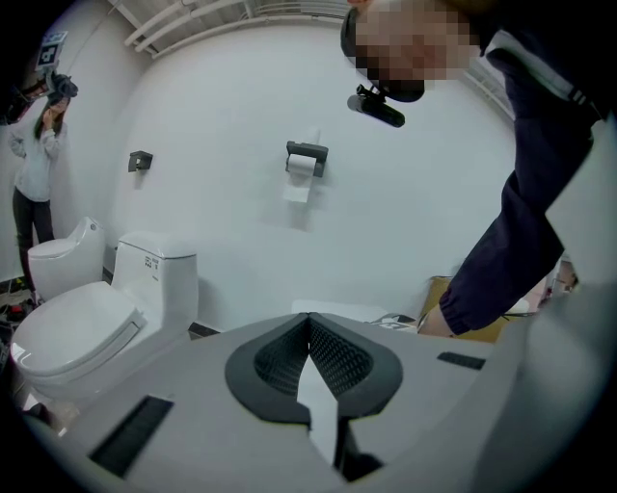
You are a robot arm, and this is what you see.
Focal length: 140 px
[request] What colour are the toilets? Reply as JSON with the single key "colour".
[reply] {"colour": "white"}
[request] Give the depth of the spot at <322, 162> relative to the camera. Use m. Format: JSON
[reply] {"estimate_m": 0.592}
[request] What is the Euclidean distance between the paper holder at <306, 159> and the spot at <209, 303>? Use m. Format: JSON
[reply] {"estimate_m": 0.870}
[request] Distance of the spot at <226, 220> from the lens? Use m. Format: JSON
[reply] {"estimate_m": 0.635}
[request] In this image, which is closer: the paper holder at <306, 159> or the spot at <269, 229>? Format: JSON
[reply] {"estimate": "paper holder at <306, 159>"}
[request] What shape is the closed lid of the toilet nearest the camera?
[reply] A rounded oval
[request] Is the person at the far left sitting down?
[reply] No, they're standing
